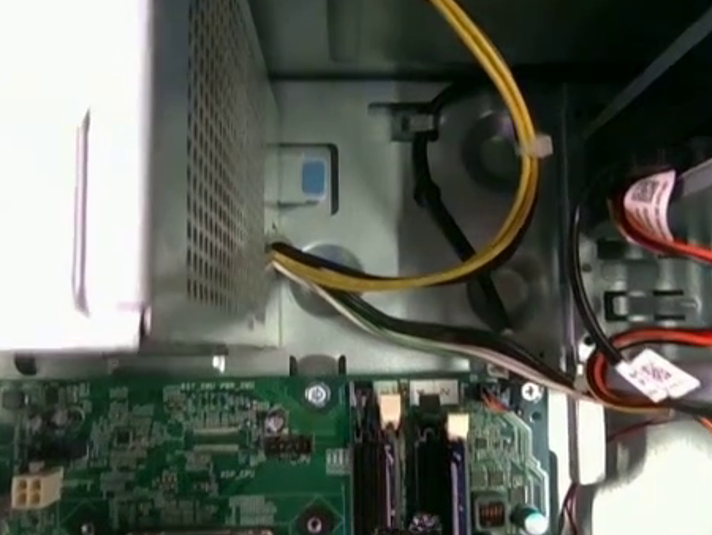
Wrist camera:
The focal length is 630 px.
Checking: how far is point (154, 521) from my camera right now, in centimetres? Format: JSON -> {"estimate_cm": 20.4}
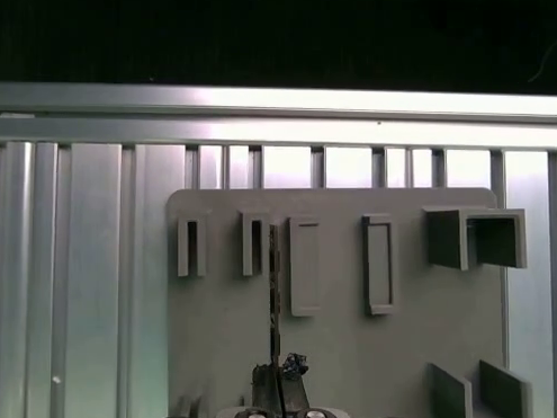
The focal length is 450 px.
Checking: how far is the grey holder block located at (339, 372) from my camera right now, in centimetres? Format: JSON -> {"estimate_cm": 27.8}
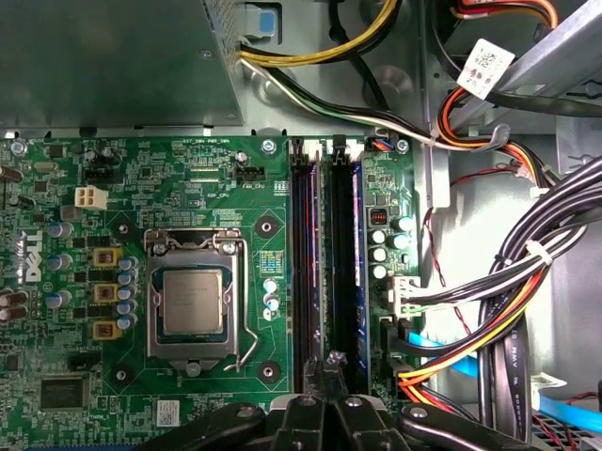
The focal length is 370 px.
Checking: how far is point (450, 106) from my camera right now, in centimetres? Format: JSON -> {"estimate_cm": 17.7}
